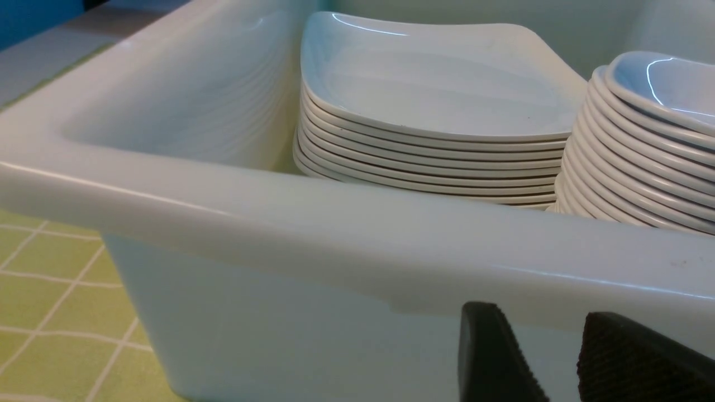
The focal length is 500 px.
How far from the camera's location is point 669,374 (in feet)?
0.282

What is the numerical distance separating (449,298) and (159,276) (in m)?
0.117

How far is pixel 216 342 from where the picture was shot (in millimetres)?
208

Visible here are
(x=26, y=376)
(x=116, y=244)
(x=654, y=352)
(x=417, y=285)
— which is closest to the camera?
(x=654, y=352)

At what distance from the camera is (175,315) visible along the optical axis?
203 mm

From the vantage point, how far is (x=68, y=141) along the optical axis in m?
0.156

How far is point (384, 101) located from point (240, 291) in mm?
244

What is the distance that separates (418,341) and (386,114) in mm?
224

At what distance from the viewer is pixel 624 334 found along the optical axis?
0.099 meters

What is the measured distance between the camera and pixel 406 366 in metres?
0.187

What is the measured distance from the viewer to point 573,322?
11.9cm

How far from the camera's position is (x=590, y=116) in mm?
251

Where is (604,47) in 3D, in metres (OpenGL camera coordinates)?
(0.229, 0.149, -0.474)

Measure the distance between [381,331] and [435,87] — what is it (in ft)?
0.928

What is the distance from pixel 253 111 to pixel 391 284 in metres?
0.237

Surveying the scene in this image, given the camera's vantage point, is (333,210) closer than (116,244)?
Yes

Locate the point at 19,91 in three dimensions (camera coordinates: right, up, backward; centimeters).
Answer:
(-35.4, 12.1, -52.6)

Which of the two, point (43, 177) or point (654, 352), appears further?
point (43, 177)

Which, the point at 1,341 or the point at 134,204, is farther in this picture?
the point at 1,341

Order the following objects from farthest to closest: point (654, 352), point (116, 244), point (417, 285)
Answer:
point (116, 244), point (417, 285), point (654, 352)

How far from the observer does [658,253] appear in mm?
125

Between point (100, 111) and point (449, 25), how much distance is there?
0.382 m

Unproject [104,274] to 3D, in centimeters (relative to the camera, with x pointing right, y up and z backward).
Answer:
(-15.6, -4.1, -31.0)
